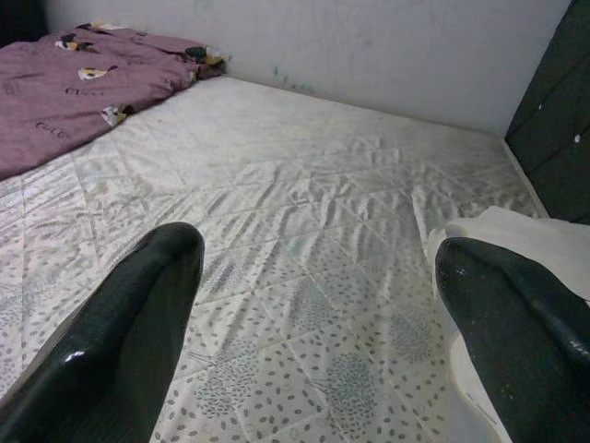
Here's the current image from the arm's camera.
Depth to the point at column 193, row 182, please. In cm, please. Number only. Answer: 78.2
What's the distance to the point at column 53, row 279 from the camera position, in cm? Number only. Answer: 52.7
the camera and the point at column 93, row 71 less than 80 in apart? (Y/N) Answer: Y
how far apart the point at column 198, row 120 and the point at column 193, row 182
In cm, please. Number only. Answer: 33.1
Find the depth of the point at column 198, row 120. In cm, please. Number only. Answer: 104.0
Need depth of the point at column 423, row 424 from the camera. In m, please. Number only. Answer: 0.438
